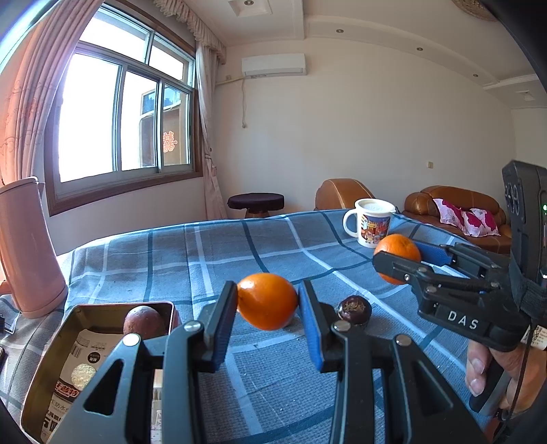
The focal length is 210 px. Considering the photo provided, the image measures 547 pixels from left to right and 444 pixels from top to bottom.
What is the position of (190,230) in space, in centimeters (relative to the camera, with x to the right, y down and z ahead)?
(-16.3, -0.8, 42.0)

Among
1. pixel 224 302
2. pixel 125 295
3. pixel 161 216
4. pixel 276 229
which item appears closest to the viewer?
pixel 224 302

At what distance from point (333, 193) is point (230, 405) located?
1.512m

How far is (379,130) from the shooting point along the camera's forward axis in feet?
6.812

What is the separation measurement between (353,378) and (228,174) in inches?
104.93

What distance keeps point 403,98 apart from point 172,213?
10.121 feet

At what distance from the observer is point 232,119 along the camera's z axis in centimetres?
232.5

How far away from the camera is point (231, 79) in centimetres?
212.3

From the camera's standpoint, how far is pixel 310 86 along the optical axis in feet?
6.734

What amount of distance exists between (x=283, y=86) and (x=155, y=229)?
8.267 feet

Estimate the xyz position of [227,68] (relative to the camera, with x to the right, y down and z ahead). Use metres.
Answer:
(-0.525, -2.172, 2.075)

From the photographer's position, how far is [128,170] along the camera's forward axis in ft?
4.072

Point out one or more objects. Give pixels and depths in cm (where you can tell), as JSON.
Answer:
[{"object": "open tin box", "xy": [48, 376]}, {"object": "dark brown fruit", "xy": [354, 310], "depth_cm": 21.7}, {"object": "blue checked tablecloth", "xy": [219, 252], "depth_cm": 40.0}, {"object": "brown round fruit", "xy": [144, 321], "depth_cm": 16.8}]

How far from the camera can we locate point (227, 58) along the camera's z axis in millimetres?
2022

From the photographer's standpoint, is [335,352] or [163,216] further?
[163,216]

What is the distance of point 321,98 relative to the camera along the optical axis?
2.083 meters

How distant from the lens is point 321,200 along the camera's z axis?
1865 mm

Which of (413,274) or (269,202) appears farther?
(269,202)
